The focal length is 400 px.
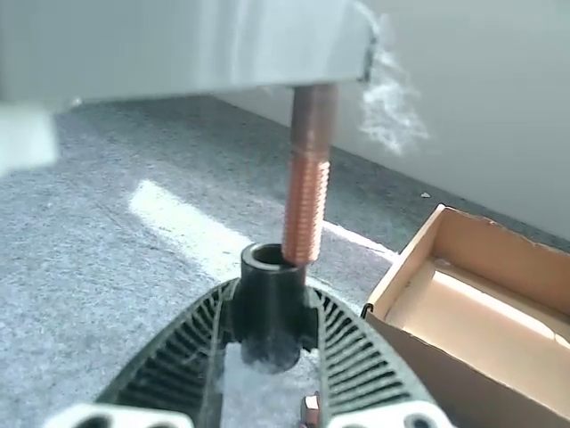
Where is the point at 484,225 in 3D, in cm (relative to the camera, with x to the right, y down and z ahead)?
(15.3, 0.9, 32.7)

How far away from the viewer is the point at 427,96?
0.45 meters

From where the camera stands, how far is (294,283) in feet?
0.34

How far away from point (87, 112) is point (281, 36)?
0.56m

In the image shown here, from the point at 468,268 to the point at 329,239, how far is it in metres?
0.12

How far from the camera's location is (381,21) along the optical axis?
448mm

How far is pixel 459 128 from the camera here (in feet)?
1.45

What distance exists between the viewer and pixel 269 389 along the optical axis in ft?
0.77

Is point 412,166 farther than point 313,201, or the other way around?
point 412,166

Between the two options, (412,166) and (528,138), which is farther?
(412,166)

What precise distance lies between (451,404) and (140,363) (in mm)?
196

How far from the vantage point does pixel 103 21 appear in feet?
0.16

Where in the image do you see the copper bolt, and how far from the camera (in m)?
(305, 205), 0.098 m

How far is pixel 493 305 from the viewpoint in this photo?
316mm

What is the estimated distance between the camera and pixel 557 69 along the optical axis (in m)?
0.37

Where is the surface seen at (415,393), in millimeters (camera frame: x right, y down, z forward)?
(24, 35, 80)

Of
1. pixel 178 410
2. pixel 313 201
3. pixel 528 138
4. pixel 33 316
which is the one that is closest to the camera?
pixel 178 410

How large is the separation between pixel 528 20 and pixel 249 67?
41.0cm

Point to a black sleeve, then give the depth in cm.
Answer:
(272, 308), 10.6 cm

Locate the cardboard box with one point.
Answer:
(419, 369)
